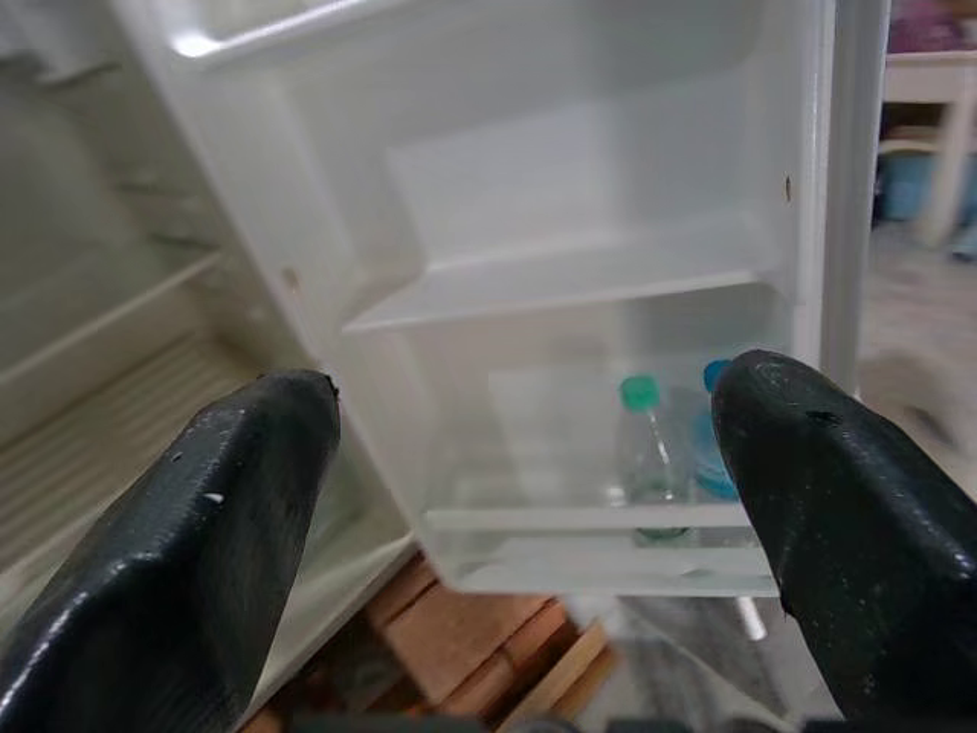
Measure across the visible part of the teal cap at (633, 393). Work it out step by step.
True size ≈ 3.1 cm
Edge pixels: (620, 393), (658, 393)
Apparent size = 658 − 620 = 38 px
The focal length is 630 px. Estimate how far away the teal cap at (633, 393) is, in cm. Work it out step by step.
Distance = focal length × true size / apparent size = 630 × 3.1 / 38 = 51.4 cm
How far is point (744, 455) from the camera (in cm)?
9.3
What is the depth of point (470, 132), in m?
0.428
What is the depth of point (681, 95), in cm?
38.2
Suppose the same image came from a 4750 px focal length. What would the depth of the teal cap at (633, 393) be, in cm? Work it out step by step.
Distance = focal length × true size / apparent size = 4750 × 3.1 / 38 = 387.5 cm
